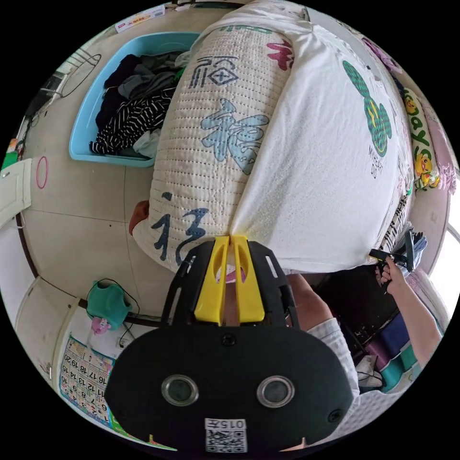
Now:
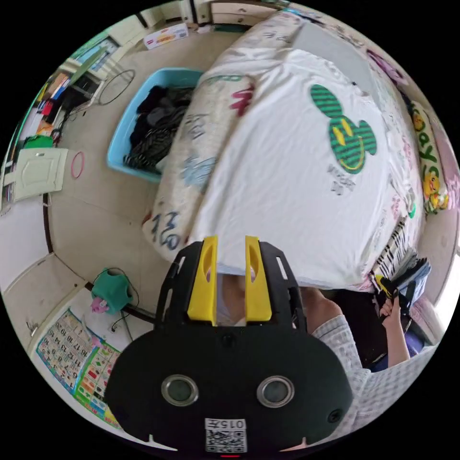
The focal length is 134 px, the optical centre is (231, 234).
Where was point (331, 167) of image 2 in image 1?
[370, 149]
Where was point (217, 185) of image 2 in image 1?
[272, 160]
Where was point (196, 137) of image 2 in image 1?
[225, 83]
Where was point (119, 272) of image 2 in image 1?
[109, 282]
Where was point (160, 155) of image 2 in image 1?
[138, 131]
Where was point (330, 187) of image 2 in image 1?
[370, 170]
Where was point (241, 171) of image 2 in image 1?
[303, 142]
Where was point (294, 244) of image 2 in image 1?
[342, 233]
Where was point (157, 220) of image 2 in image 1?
[164, 225]
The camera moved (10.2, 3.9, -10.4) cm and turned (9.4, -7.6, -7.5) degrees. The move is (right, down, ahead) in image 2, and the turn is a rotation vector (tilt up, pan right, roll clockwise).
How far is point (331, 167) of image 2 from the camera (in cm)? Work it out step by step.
Same point in image 1: (370, 149)
Lens distortion: too large to triangulate
Depth ≈ 23.8 cm
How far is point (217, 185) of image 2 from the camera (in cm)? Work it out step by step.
Same point in image 1: (272, 160)
Lens distortion: too large to triangulate
Depth ≈ 24.5 cm
